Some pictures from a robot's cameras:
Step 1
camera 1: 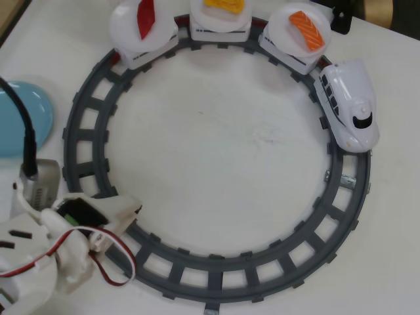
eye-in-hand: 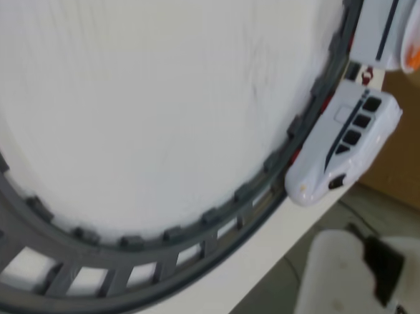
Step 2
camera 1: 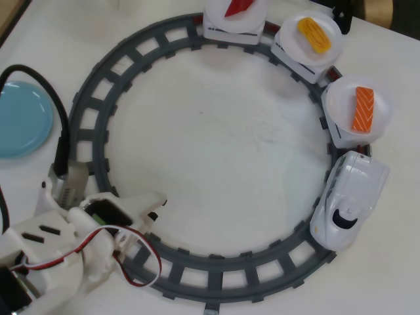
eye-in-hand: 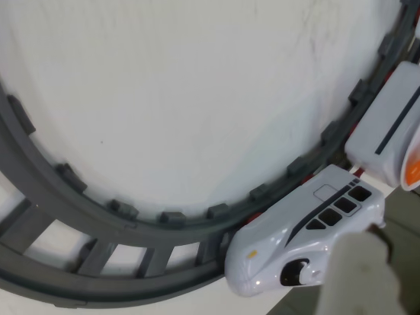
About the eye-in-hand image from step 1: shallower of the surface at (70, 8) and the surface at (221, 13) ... surface at (70, 8)
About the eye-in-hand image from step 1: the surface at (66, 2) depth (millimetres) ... 63
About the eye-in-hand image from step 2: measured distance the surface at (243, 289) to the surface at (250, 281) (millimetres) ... 6
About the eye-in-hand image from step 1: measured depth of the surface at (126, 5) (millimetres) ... 73
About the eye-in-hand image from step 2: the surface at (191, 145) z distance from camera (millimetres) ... 122
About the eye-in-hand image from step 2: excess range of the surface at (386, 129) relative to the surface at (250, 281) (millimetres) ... 42
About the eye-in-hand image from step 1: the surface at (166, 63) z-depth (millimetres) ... 89
